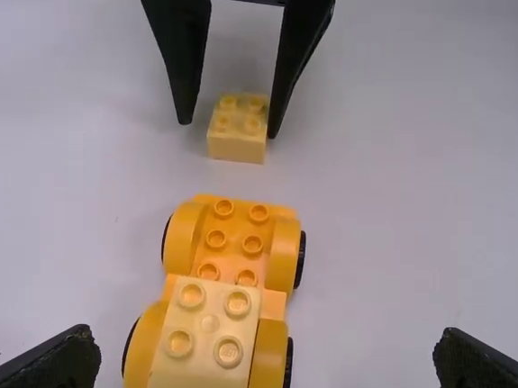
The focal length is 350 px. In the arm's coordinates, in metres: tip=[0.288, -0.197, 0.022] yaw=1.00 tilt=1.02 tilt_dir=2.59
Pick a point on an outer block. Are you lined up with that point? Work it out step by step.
Outer block: pixel (203, 359)
Going straight down, the gripper lands at: (267, 365)
Error right in the image ≈ -0.020 m
Error up in the image ≈ 0.000 m
Image right, in the arm's axes = (cos(yaw), sin(yaw)) = (cos(1.00), sin(1.00)) = (0.540, 0.841)
Image up, in the arm's axes = (-sin(yaw), cos(yaw)) = (-0.841, 0.540)
Move = error right × image right + error up × image up = -0.020 × (0.540, 0.841) + 0.000 × (-0.841, 0.540) = (-0.011, -0.017) m
Goal = tip + move = (0.288, -0.197) + (-0.011, -0.017) = (0.277, -0.214) m
Distance to move = √((-0.011)² + (-0.017)²) = 0.02025 m
Lined up (within 0.02 m)? 0.02025 ≥ 0.02, so no
